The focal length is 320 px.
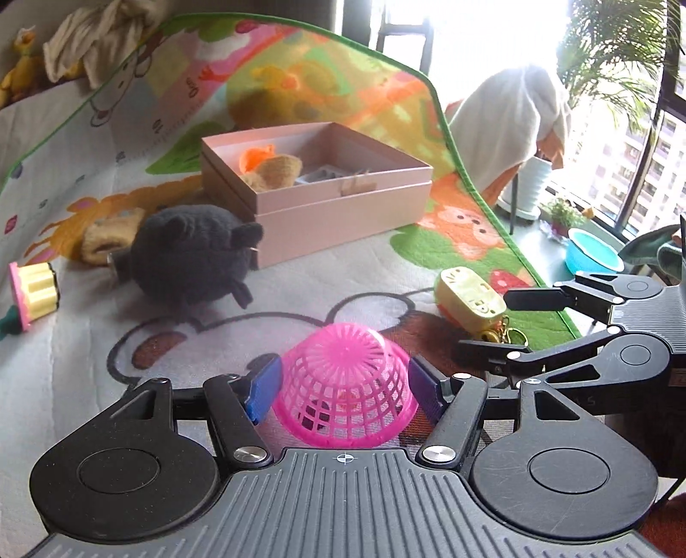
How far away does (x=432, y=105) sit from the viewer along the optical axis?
1.530ft

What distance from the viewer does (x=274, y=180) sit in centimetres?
34.4

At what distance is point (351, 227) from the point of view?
0.295 m

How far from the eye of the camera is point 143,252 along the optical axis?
6.88 inches

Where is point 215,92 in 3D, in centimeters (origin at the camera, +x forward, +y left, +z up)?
(45.3, 22.0, 32.9)

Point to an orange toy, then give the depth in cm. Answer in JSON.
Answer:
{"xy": [257, 156], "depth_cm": 36.4}

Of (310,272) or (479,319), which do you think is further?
(310,272)

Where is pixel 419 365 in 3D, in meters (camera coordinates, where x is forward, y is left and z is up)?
(0.120, -0.030, -0.032)

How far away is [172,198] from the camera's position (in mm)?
352

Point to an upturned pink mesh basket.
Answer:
[347, 386]

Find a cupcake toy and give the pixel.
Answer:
(34,292)

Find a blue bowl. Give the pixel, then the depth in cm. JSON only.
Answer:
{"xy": [594, 253], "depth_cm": 123.4}

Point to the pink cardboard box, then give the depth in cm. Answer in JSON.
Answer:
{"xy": [343, 215], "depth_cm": 27.8}

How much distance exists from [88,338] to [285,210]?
181 mm

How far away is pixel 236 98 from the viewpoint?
1.476 feet

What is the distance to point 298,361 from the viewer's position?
14.1 cm

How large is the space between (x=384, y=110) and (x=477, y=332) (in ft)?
1.331

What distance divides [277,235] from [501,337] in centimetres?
18.8

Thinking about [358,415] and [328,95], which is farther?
[328,95]

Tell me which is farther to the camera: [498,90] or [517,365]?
[498,90]

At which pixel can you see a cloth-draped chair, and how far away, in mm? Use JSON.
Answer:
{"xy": [510, 128], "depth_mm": 955}

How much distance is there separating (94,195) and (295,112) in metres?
0.330

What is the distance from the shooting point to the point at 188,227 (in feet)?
0.577
